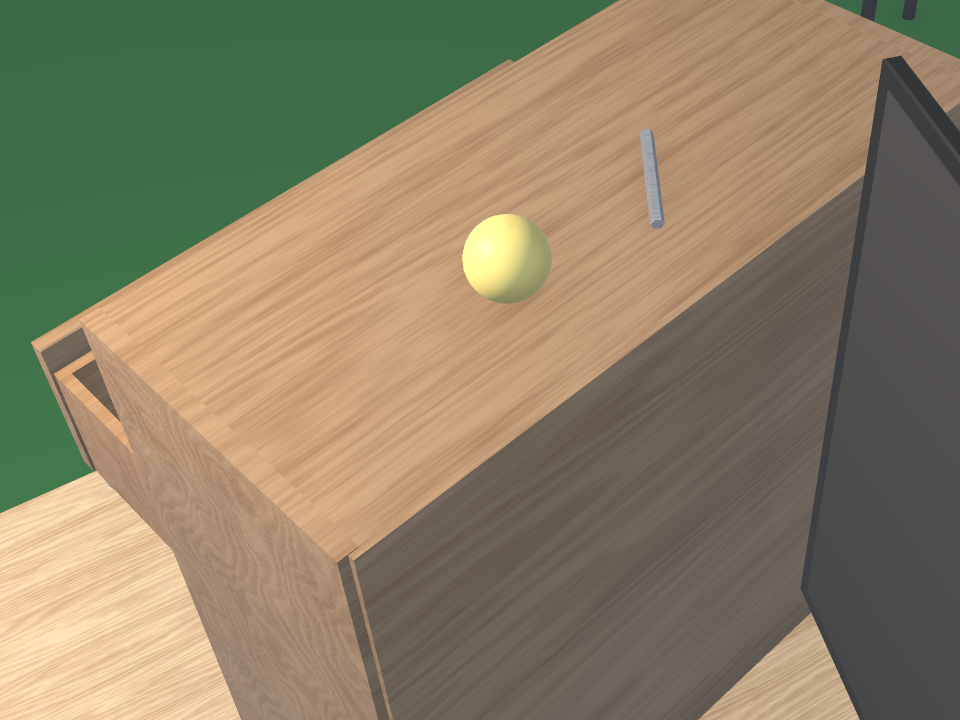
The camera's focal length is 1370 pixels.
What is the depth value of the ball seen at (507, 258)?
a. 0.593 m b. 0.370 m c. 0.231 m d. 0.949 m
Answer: a
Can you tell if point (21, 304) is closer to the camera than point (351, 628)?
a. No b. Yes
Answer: a
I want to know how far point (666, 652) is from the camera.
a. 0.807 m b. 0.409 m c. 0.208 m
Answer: a
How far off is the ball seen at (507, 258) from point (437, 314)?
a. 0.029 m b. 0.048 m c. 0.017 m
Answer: b
